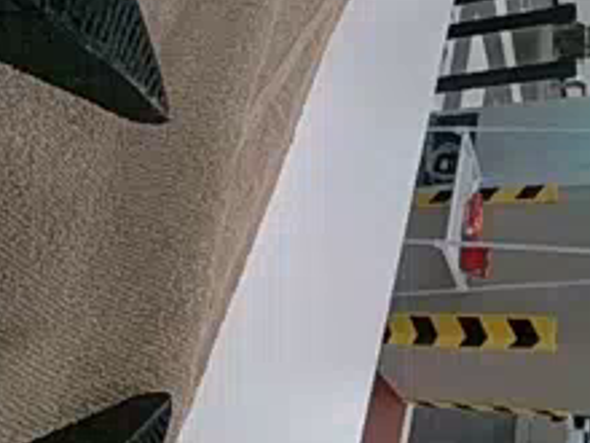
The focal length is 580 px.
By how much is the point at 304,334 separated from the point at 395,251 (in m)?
0.169

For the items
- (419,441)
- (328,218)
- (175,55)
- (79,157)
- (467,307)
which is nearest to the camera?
(79,157)

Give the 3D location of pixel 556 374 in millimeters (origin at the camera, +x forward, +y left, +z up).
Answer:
(2110, -1017, -597)

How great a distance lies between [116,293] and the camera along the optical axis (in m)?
0.221

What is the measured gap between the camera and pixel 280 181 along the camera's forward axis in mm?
344

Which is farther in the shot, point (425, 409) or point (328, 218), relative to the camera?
point (425, 409)

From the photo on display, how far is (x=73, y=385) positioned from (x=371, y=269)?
0.929 feet

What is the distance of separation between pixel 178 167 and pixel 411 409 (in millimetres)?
2986

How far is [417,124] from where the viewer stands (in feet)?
1.864

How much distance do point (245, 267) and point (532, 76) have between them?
81.37 inches

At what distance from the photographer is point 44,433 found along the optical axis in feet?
0.638

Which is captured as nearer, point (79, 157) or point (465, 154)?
point (79, 157)

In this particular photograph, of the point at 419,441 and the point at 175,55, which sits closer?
the point at 175,55

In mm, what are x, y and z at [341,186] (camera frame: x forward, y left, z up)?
(417, -35, 24)

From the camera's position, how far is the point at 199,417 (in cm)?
27.3

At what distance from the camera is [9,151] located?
0.192m

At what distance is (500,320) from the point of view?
2022mm

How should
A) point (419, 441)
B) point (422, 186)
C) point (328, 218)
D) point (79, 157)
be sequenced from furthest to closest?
1. point (419, 441)
2. point (422, 186)
3. point (328, 218)
4. point (79, 157)

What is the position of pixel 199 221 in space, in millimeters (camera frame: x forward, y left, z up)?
(249, 38, 0)

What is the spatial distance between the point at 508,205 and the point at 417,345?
0.700 m

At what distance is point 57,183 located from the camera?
20.5 centimetres

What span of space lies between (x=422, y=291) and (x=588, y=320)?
2.016 feet

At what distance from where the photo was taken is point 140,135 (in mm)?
237
